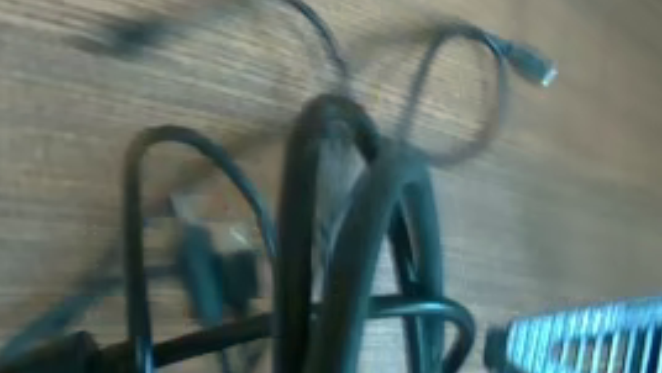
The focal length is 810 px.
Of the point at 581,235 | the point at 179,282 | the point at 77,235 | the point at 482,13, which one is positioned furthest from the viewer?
the point at 581,235

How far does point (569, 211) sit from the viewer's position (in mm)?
487

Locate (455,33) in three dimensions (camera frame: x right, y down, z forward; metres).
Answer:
(0.062, -0.075, 0.411)

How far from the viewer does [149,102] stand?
27.5cm

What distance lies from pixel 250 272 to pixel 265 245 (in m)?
0.013

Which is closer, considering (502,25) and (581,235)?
(502,25)

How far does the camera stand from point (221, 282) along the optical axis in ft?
0.955

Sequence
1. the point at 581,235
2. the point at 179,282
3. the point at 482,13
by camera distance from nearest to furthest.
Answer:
the point at 179,282, the point at 482,13, the point at 581,235

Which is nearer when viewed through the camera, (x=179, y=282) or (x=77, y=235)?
(x=77, y=235)

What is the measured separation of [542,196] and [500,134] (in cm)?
5.4

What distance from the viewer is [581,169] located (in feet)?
1.640

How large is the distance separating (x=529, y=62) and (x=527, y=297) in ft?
0.431

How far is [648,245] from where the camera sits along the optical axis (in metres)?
0.568

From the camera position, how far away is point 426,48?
39.3cm

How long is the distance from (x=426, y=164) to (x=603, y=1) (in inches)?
8.83

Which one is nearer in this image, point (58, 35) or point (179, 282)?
point (58, 35)

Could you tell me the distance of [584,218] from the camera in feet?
1.638

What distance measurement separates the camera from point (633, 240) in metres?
0.548

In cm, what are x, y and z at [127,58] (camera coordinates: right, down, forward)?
(-6.8, -4.2, 27.0)

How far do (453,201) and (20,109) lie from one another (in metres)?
0.223

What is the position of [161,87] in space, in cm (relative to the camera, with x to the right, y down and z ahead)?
(-5.8, -3.3, 27.9)

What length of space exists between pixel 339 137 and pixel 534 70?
18.0 cm

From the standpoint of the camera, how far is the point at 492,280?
0.422 metres
